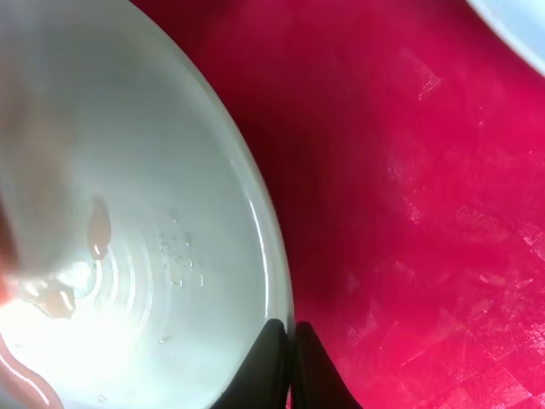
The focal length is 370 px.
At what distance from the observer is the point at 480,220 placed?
88mm

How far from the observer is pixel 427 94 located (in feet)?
0.284

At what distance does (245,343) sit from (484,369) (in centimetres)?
6.9

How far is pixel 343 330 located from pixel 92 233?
0.298ft

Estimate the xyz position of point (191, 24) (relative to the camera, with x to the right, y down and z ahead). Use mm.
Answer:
(-23, -51, 105)

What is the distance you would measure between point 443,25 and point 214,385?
0.126m

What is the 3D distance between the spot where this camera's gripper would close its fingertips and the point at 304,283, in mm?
19

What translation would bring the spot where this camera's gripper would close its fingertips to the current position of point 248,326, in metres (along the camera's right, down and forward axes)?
(-0.011, 0.004, 0.021)

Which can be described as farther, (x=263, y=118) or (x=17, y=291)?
(x=17, y=291)

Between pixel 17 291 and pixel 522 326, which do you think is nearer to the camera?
pixel 522 326

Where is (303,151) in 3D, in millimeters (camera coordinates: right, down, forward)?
(9, -14, 101)

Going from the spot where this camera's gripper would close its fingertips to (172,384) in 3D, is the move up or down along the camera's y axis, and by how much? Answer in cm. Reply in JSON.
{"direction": "down", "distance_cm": 3.0}

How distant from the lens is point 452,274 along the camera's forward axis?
0.093 m

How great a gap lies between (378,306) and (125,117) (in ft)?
0.309

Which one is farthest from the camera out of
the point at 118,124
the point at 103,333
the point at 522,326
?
the point at 103,333

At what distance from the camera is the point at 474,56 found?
81mm

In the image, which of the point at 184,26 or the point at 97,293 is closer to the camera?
the point at 184,26

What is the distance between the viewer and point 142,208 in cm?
12.1

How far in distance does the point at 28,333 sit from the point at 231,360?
92mm

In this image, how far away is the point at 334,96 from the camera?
0.095 m

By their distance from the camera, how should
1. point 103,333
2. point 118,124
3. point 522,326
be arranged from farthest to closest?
point 103,333
point 118,124
point 522,326

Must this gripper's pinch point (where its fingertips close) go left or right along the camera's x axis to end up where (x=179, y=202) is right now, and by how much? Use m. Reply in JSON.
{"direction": "left", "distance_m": 0.032}

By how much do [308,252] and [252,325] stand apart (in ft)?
0.100

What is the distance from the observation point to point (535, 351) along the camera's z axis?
3.53 inches

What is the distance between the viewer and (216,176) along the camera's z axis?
109 millimetres

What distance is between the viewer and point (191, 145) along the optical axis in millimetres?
109

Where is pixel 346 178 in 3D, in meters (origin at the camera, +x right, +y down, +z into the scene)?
(0.020, -0.007, 0.098)
